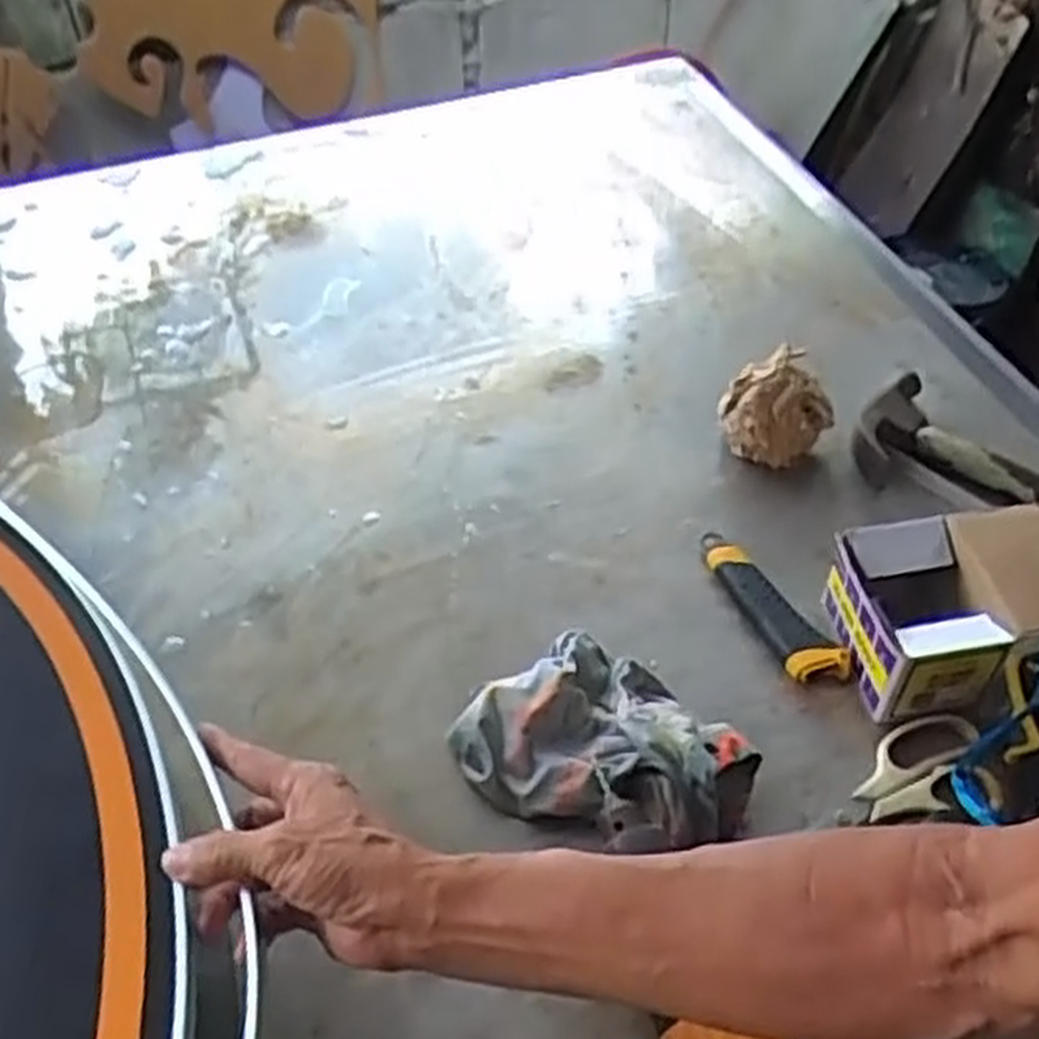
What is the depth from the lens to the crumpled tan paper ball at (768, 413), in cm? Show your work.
Edges: (725, 441), (821, 384)
Real size across the view: about 9.3 cm
Size in pixels = sqrt((821 - 725)^2 + (441 - 384)^2) = 112 px
Focal length: about 1080 px
Distance = focal length * real size / size in pixels = 1080 * 9.3 / 112 = 89.7 cm
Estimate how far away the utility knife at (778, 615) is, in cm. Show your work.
Edges: (701, 537), (847, 678)
Real size across the view: about 15.1 cm
Size in pixels = sqrt((847 - 701)^2 + (678 - 537)^2) = 203 px
Distance = focal length * real size / size in pixels = 1080 * 15.1 / 203 = 80.3 cm
